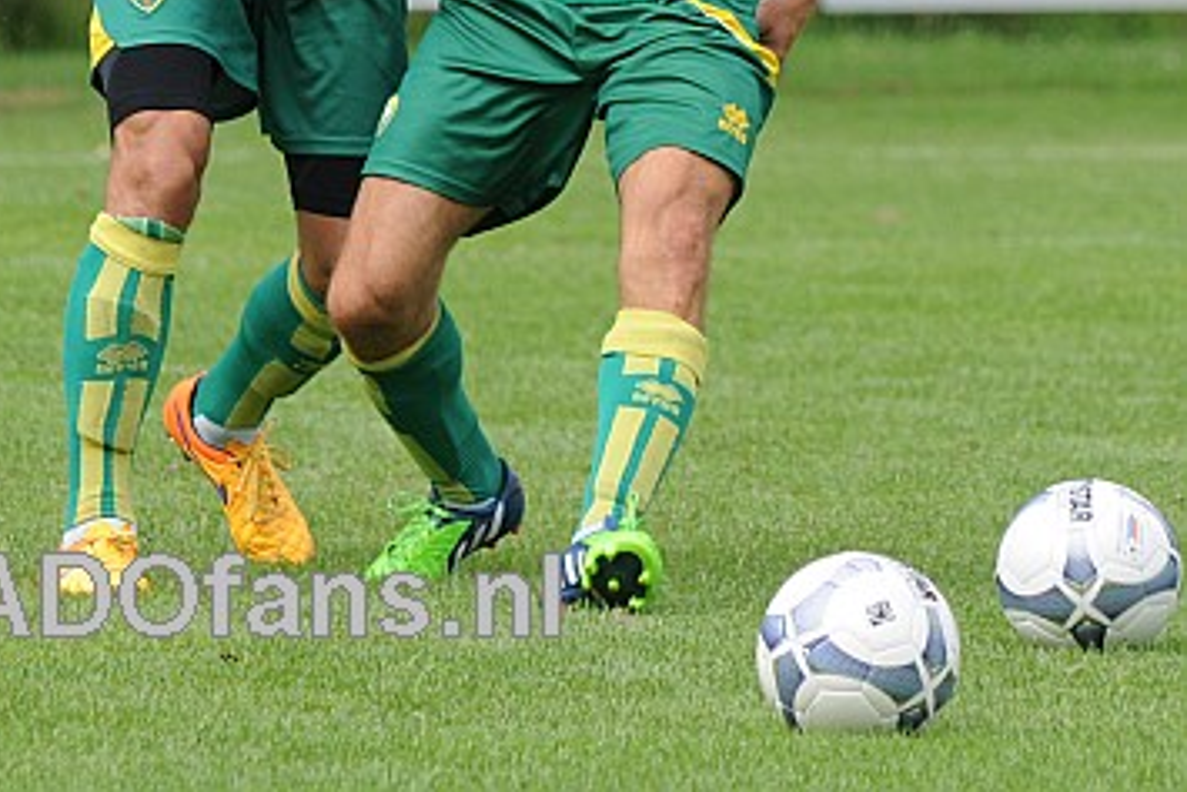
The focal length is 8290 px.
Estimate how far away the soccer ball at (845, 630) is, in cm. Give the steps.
Endpoints: (756, 641), (960, 641)
Real size: about 28.4 cm
Size in pixels = 960 - 756 = 204 px
Distance = focal length * real size / size in pixels = 8290 * 28.4 / 204 = 1154.1 cm
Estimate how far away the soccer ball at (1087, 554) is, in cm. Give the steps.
Endpoints: (993, 565), (1182, 564)
Real size: about 29.2 cm
Size in pixels = sqrt((1182 - 993)^2 + (565 - 564)^2) = 189 px
Distance = focal length * real size / size in pixels = 8290 * 29.2 / 189 = 1280.8 cm
